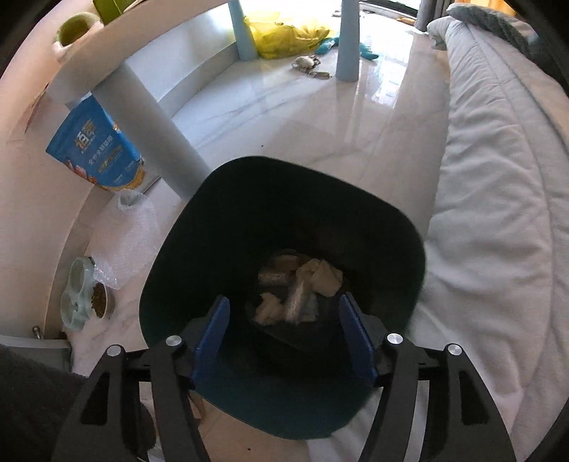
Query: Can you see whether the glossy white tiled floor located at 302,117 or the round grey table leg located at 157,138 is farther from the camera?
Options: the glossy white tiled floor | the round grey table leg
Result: the glossy white tiled floor
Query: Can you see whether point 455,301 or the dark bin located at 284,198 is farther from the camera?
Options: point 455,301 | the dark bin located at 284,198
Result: the dark bin located at 284,198
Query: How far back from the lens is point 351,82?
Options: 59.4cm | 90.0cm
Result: 59.4cm
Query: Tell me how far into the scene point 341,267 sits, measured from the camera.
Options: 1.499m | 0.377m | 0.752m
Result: 0.377m
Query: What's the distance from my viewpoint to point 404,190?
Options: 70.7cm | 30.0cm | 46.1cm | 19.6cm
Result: 46.1cm
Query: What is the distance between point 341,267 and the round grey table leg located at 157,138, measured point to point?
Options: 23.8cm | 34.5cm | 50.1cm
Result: 34.5cm
